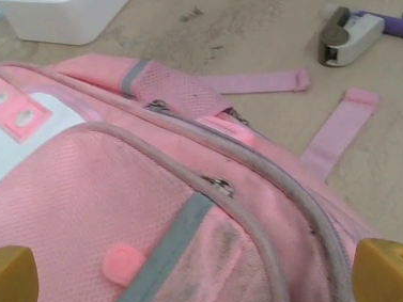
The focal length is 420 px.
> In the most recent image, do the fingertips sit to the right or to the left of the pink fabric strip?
left
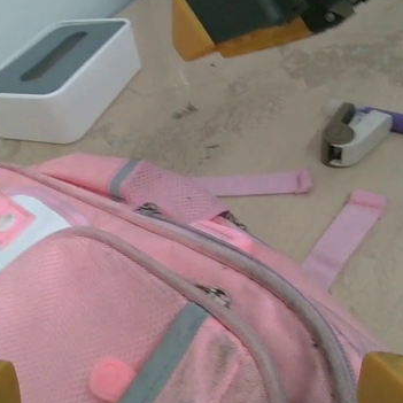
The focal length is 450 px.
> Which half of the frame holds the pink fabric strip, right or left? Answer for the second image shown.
right
